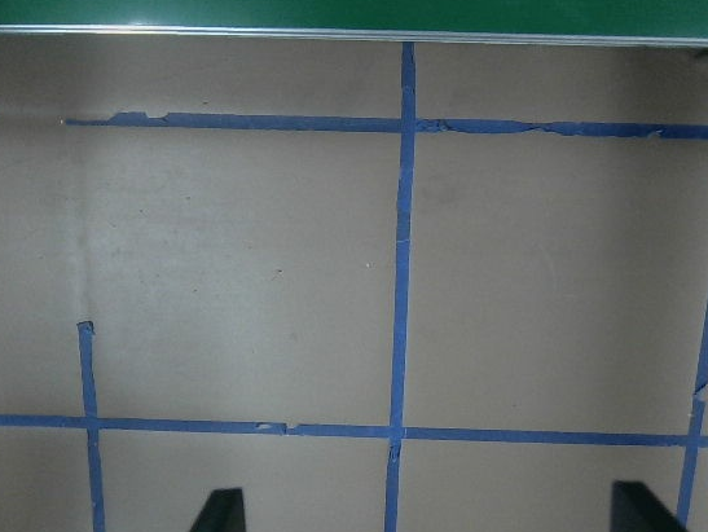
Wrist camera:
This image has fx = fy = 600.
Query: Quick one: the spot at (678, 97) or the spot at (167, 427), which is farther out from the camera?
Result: For the spot at (167, 427) versus the spot at (678, 97), the deeper object is the spot at (167, 427).
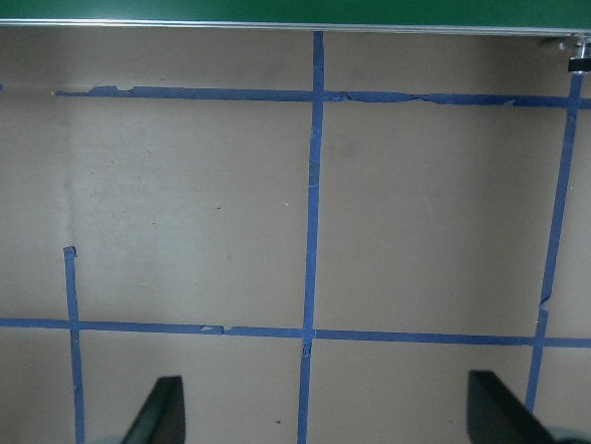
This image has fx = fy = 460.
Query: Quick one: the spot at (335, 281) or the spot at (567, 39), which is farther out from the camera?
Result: For the spot at (567, 39) versus the spot at (335, 281), the deeper object is the spot at (335, 281).
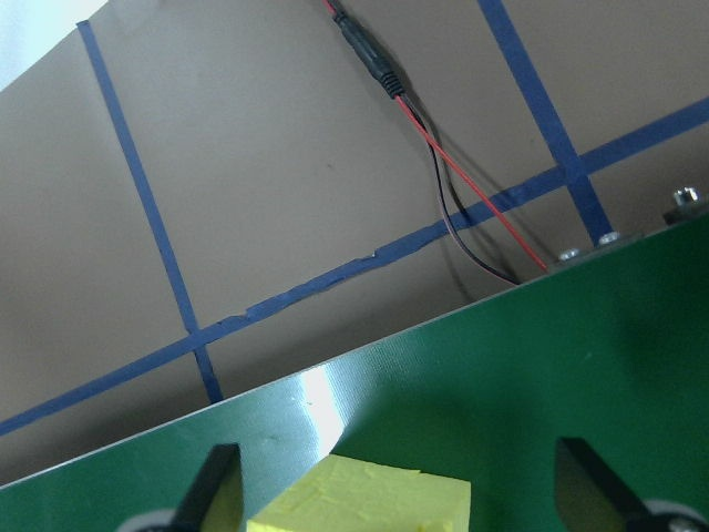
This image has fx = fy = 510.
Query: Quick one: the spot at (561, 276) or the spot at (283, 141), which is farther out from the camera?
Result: For the spot at (283, 141) versus the spot at (561, 276), the deeper object is the spot at (283, 141).
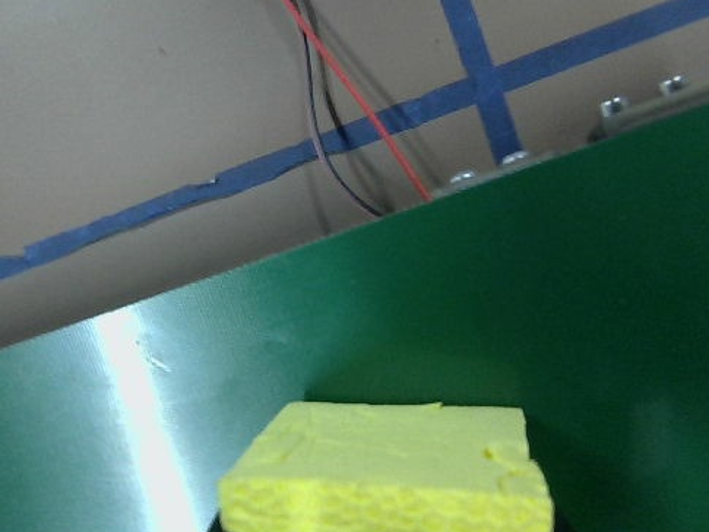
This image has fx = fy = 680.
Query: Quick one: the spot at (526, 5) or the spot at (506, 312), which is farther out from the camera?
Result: For the spot at (506, 312) versus the spot at (526, 5), the deeper object is the spot at (526, 5).
